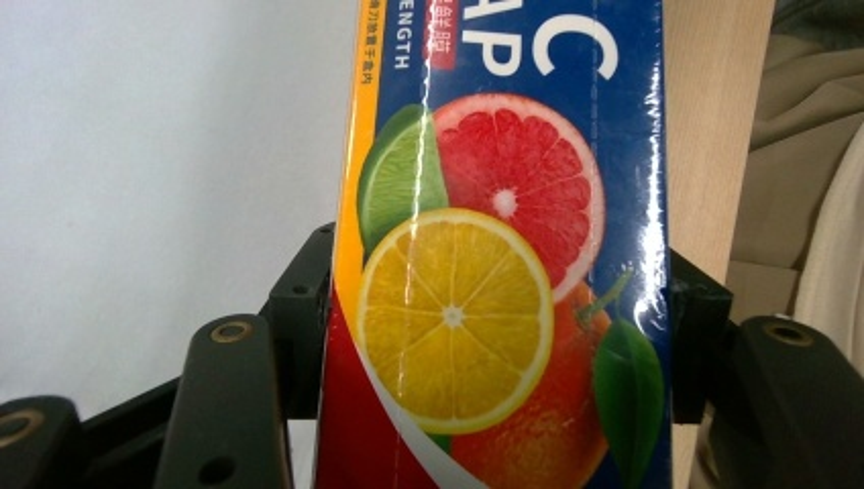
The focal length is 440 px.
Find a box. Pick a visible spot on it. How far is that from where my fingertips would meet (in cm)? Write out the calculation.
Where the fingertips would meet: pixel (471, 252), depth: about 11.2 cm
Box: pixel (496, 363), depth: about 7.0 cm
Forward = object depth - fingertip depth = 7.0 - 11.2 = -4.2 cm
Right of the fingertips: about 0.0 cm
Down from the fingertips: about 1.7 cm
Distance = sqrt(forward^2 + right^2 + down^2) = sqrt((-4.2)^2 + 0.0^2 + 1.7^2) = 4.5 cm
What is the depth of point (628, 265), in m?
0.071
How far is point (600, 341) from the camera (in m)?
0.070
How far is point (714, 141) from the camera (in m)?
0.221
